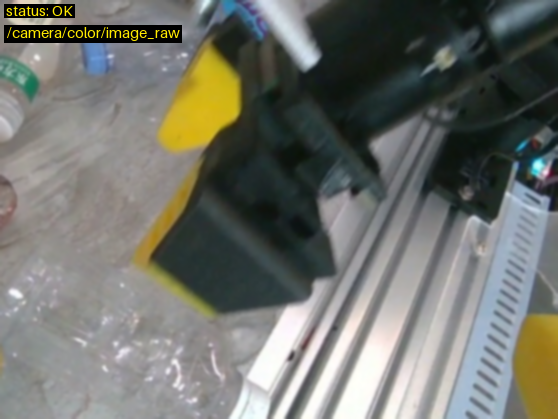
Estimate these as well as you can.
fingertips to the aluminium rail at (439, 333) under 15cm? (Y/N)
N
